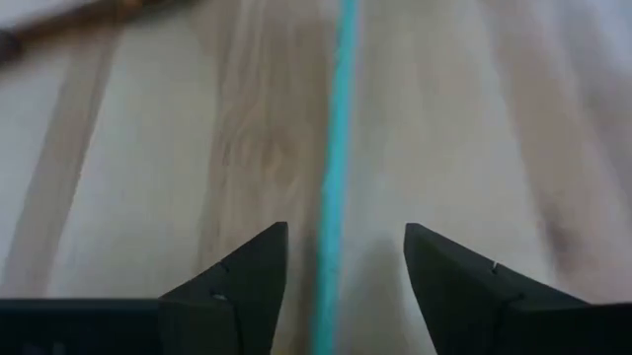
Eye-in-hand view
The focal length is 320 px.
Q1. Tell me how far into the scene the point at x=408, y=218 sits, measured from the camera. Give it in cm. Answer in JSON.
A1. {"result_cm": 12.2}

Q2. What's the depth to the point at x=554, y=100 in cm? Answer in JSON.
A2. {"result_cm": 15.8}

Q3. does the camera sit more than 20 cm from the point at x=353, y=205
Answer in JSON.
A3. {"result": false}

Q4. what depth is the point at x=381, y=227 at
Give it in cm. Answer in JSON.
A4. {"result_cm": 11.9}

